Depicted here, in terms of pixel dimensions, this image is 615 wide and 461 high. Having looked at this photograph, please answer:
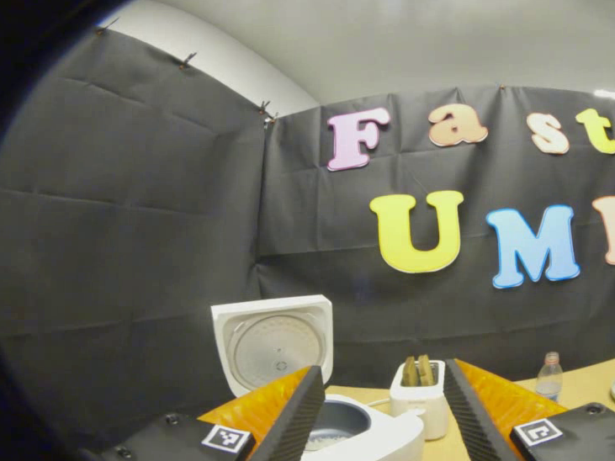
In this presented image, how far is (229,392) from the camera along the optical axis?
0.897m

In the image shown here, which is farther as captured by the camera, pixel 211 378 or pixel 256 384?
pixel 211 378

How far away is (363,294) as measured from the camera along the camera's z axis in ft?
3.141

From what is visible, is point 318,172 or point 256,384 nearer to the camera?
point 256,384

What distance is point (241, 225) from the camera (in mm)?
1232

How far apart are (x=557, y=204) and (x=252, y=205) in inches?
52.47

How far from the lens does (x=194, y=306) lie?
3.068 feet

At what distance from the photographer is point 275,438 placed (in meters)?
0.071

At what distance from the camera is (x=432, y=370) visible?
0.525 metres

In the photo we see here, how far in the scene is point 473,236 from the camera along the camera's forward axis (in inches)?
31.68

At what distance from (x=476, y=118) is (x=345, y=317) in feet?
3.581

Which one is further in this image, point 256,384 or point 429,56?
point 429,56

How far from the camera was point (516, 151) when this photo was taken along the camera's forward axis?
0.766 m

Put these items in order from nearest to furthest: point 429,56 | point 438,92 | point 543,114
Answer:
point 543,114 → point 438,92 → point 429,56

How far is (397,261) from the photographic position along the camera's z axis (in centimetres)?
91.8

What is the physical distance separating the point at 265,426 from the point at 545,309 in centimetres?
101.1

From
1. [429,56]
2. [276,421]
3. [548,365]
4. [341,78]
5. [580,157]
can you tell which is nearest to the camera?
[276,421]

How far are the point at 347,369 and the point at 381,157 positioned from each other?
100.9 cm

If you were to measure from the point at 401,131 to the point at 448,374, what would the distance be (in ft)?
3.815

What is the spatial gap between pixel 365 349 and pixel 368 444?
70.1 cm

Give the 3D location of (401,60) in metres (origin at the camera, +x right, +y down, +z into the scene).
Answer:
(0.813, -2.058, 2.150)

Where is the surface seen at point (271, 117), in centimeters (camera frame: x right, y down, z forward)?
(-26.4, -79.3, 154.1)

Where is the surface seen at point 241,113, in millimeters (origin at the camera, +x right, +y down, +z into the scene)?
(-402, -730, 1339)
